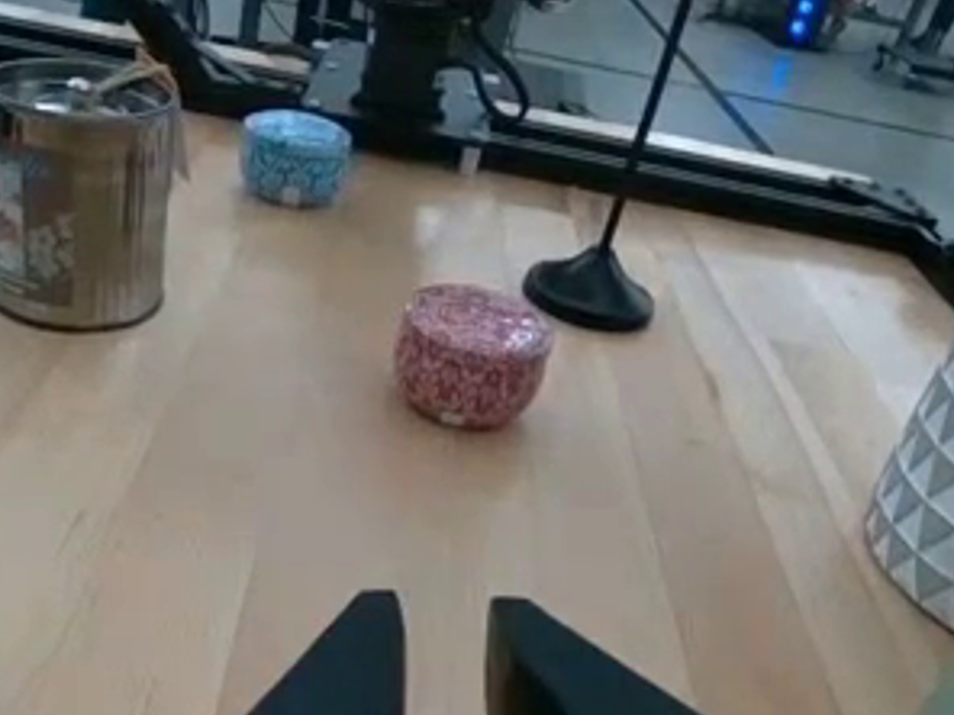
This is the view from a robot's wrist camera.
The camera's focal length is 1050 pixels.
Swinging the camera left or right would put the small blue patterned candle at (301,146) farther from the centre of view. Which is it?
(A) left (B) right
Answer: B
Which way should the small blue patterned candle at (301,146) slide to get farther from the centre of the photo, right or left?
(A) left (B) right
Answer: A
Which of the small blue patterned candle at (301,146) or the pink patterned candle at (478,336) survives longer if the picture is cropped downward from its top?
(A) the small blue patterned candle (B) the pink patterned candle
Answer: B
